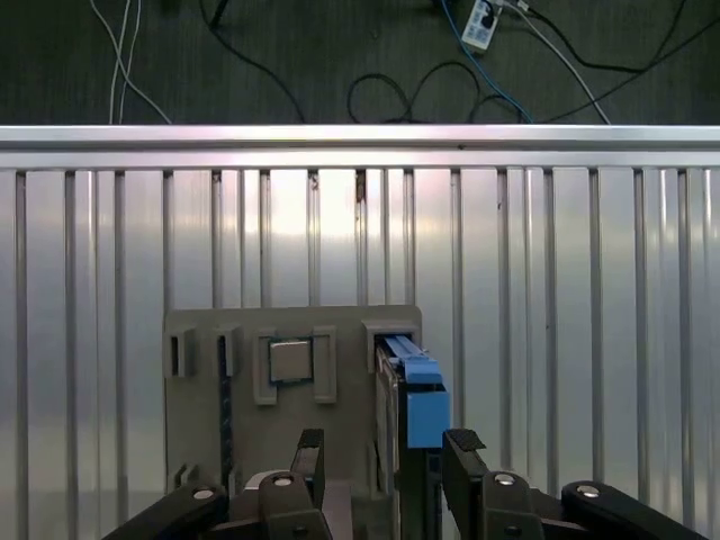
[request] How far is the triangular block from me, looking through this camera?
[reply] I can't spot any triangular block.
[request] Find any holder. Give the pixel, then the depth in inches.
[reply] <208, 383>, 14.1in
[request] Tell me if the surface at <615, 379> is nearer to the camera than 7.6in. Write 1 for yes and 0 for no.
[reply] 0
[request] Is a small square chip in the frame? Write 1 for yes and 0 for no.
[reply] 1
